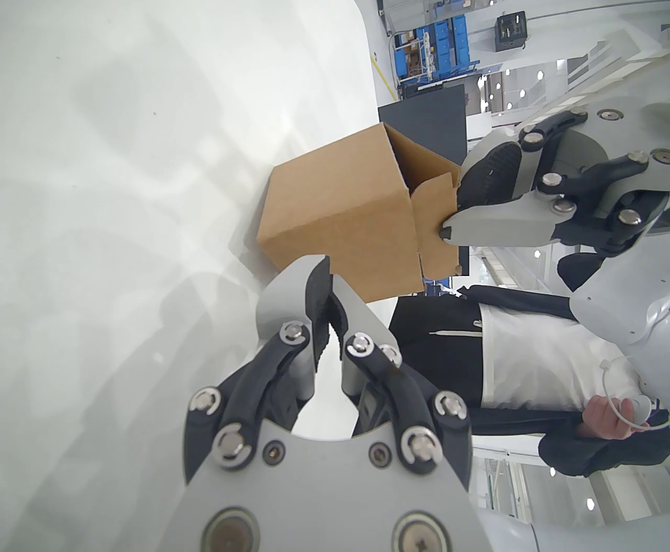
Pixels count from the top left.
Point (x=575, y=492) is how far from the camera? 386.8 cm.
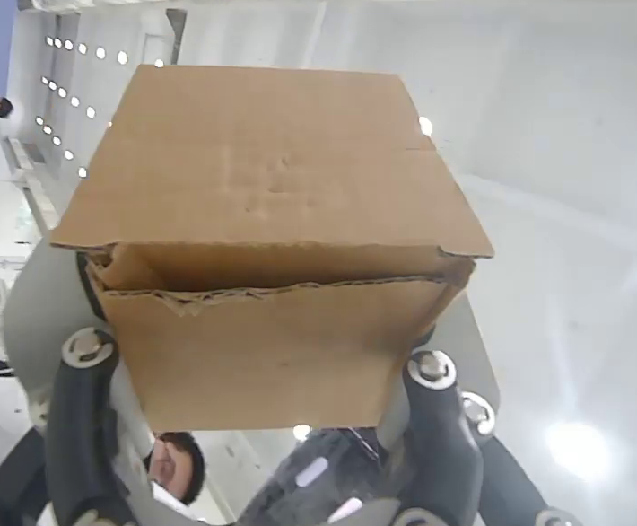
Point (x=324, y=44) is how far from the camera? 882.0 cm.
